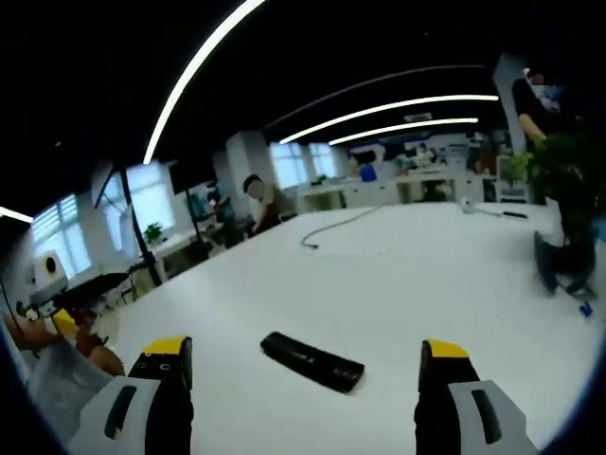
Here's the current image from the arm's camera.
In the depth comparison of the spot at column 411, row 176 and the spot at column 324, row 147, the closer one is the spot at column 411, row 176.
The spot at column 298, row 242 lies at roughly 0.73 m from the camera.
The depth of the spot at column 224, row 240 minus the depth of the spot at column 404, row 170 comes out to -0.42 m.
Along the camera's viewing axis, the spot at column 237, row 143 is 3.32 m out.
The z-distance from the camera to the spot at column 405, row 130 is 3.73 m.
